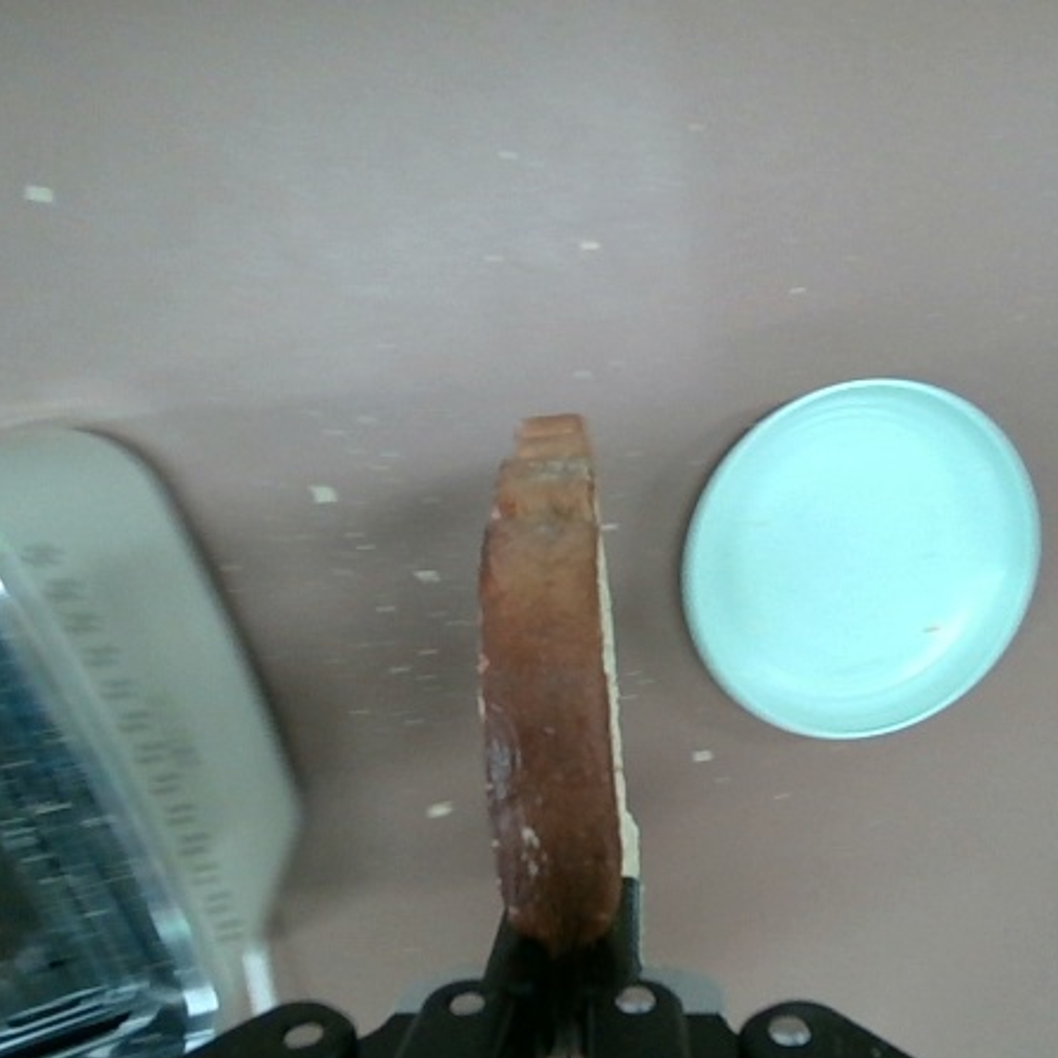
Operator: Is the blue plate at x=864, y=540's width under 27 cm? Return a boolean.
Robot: true
